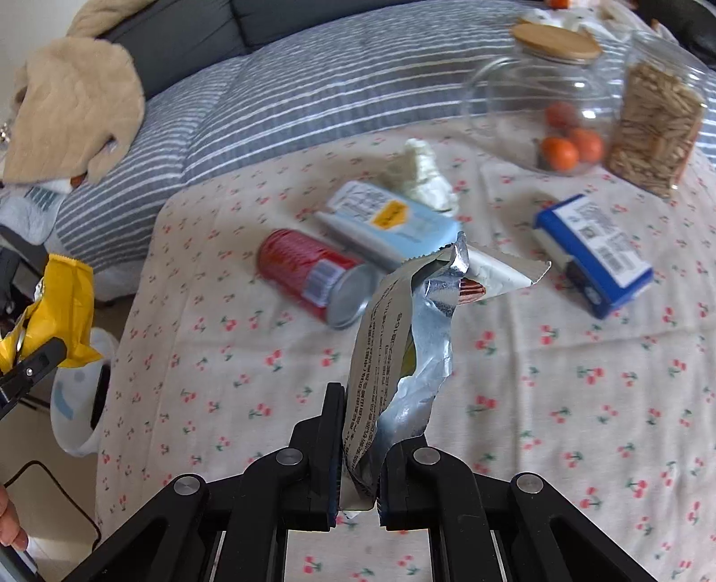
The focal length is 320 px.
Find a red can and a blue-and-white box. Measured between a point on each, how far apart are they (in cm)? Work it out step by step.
Red can: pixel (334, 285), depth ≈ 20.2 cm
Blue-and-white box: pixel (593, 251), depth ≈ 18.1 cm
Difference in the image plane ≈ 18.1 cm
Depth difference = 20.2 − 18.1 = 2.1 cm
Total distance = √(difference in the image plane² + depth difference²) = √(18.1² + 2.1²) = 18.2 cm
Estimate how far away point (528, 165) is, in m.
0.257
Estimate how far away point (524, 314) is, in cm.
20.0
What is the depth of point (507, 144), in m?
0.258
